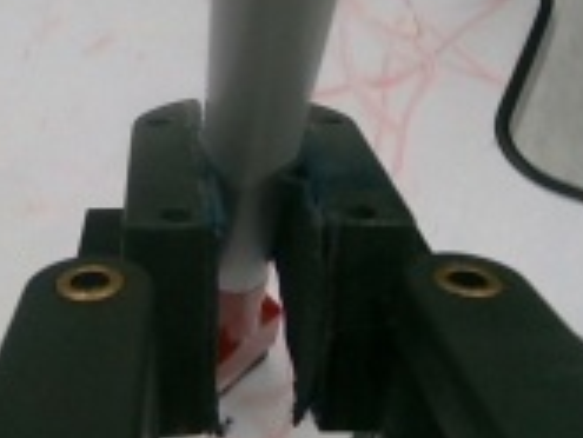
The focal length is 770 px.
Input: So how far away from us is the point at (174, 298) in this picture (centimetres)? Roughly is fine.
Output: 8 cm
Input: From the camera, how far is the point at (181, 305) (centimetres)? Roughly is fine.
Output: 8 cm
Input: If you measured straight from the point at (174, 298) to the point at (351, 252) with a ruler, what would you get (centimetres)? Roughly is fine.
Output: 2 cm
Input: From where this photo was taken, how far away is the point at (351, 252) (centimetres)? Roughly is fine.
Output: 8 cm
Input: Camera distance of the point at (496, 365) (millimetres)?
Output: 65 mm
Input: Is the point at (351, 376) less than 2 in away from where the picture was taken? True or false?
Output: false
